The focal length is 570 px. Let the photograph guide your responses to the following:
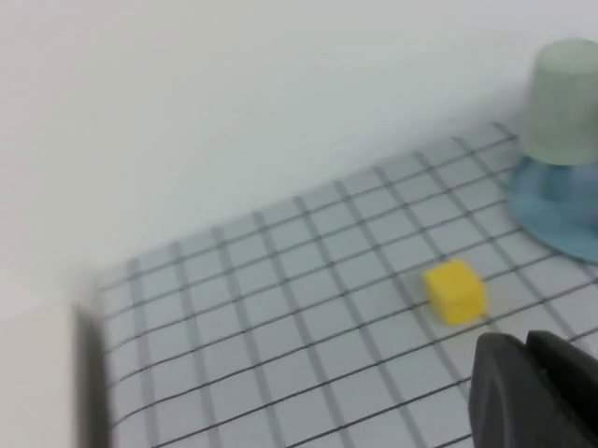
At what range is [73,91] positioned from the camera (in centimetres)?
51.7

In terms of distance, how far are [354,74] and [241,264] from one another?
0.230 m

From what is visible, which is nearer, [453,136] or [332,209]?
[332,209]

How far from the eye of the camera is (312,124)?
0.609 m

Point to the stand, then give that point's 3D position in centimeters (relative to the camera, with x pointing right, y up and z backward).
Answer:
(550, 210), at (23.9, 1.9, -55.0)

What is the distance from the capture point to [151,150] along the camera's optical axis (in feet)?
1.886

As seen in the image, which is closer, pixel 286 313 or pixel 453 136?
pixel 286 313

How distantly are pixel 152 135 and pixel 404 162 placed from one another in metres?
0.284

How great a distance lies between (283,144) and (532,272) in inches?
11.01

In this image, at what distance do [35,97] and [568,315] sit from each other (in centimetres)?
49.1

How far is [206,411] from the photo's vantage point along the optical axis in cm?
47.8

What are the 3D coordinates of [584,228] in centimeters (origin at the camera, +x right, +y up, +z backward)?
(25.7, 0.2, -52.2)

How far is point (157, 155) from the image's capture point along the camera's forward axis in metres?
0.579

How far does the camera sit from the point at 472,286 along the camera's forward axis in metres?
0.458

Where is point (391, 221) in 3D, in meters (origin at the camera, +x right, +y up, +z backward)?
(0.094, 0.009, -0.594)

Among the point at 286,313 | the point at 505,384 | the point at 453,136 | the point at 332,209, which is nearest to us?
the point at 505,384

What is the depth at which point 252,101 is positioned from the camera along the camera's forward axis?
22.51 inches

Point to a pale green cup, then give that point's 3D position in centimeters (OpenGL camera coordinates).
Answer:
(566, 103), at (21.8, 10.5, -47.3)

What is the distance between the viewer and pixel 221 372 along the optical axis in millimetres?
503
